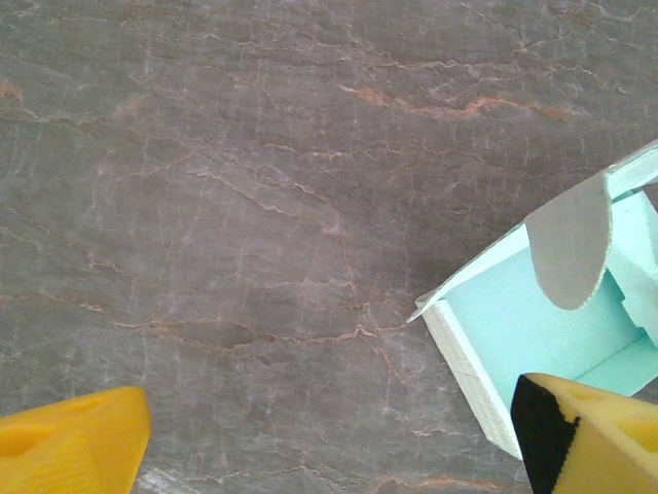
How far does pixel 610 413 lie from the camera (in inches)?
2.79

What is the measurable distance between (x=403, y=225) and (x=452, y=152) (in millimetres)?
66

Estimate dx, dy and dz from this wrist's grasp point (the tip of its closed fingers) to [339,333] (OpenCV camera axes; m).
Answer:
(0.009, 0.021, 0.167)

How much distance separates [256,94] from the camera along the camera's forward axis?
0.276 m

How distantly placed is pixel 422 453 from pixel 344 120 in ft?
0.741

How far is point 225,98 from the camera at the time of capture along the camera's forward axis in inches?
10.76

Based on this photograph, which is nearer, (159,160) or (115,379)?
(115,379)

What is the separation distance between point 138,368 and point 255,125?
17.2cm

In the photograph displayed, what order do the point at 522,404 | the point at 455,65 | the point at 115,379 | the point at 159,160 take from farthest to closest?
the point at 455,65, the point at 159,160, the point at 115,379, the point at 522,404

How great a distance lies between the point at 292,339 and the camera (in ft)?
0.841

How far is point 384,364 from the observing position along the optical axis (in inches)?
10.27

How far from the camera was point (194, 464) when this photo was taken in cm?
23.9

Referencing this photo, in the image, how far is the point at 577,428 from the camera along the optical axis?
70 mm

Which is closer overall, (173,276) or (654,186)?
(173,276)

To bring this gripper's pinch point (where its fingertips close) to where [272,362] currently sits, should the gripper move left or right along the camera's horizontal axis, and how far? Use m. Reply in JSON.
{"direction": "left", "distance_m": 0.033}

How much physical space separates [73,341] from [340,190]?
0.624 feet

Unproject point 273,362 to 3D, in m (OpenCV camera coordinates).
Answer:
(-0.031, 0.072, 0.253)

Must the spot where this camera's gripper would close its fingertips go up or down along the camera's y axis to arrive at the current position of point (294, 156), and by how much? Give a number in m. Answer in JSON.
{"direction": "up", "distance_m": 0.096}

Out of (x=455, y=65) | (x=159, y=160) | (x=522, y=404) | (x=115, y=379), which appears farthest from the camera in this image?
(x=455, y=65)

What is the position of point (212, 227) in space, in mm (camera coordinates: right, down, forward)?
(-72, -13, 260)

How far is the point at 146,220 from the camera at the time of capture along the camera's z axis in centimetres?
25.6

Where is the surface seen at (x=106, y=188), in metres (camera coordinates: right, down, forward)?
(-0.138, -0.038, 0.256)

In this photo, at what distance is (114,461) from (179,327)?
0.175 m

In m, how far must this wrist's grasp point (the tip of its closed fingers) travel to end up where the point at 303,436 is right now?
0.176

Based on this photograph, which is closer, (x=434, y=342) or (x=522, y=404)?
(x=522, y=404)

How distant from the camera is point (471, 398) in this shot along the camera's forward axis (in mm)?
254

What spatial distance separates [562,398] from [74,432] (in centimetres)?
8.9
